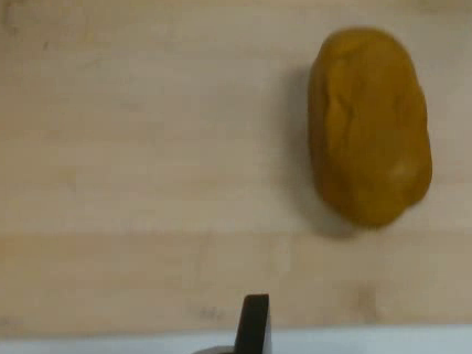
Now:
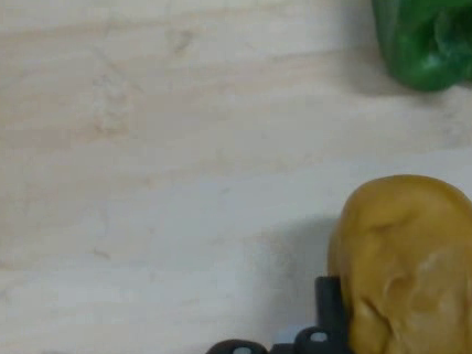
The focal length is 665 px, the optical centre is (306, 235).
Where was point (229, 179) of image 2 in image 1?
[264, 10]
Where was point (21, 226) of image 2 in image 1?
[114, 17]
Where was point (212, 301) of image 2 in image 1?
[242, 87]
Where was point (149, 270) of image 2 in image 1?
[201, 61]
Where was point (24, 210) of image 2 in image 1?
[118, 7]
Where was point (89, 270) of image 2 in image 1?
[159, 54]
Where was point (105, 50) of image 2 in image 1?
out of view
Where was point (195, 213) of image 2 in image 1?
[237, 28]
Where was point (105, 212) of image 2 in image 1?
[174, 17]
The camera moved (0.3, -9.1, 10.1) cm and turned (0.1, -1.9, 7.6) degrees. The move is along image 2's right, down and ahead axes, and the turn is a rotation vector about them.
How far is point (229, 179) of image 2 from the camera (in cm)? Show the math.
Match in image 1: (264, 10)
Lens distortion: small
With the camera's turn undone = (264, 10) rotated by (-0.1, 1.9, -7.6) degrees = (257, 18)
Disparity in y = 18 - 179 = -161 px
Pixels from centre = 18 - 235 = -217 px
Depth = (focal length * move down - pixels from centre * move ahead) / disparity = (665 * (-9.1) - (-217) * 10.1) / (-161) = (-6051.5 - (-2191.7)) / (-161) = -3859.8 / (-161) = 24.0 cm
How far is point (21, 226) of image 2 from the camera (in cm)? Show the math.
Match in image 1: (114, 17)
Lens distortion: small
With the camera's turn undone = (114, 17) rotated by (-0.1, 1.9, -7.6) degrees = (111, 46)
Disparity in y = 46 - 226 = -180 px
Pixels from centre = 46 - 235 = -189 px
Depth = (focal length * move down - pixels from centre * move ahead) / disparity = (665 * (-9.1) - (-189) * 10.1) / (-180) = (-6051.5 - (-1908.9)) / (-180) = -4142.6 / (-180) = 23.0 cm
